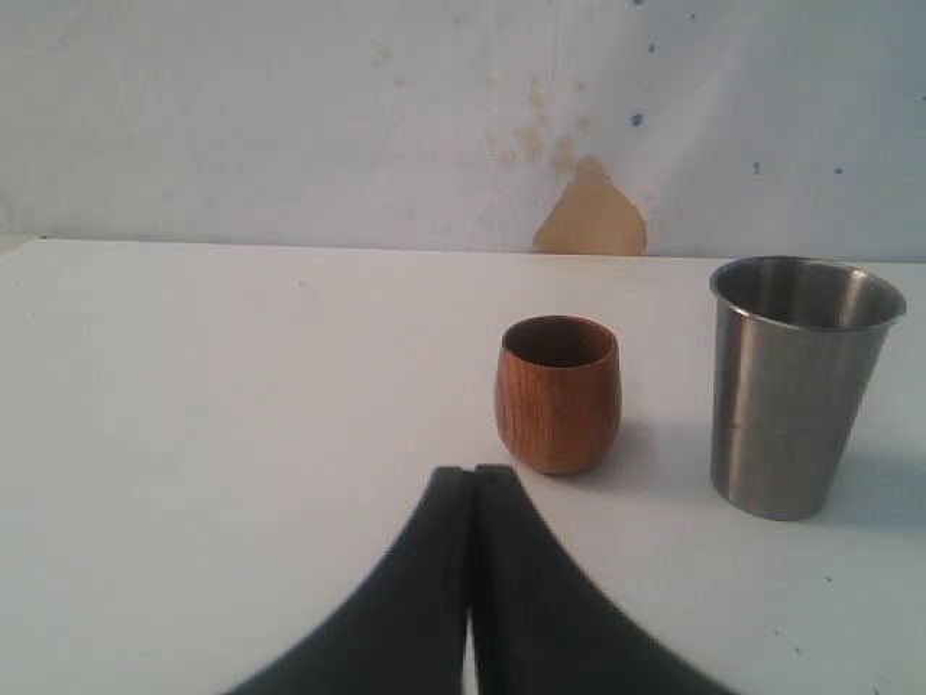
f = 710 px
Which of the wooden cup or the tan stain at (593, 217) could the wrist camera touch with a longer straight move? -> The tan stain
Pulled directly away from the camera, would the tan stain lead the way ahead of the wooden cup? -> Yes
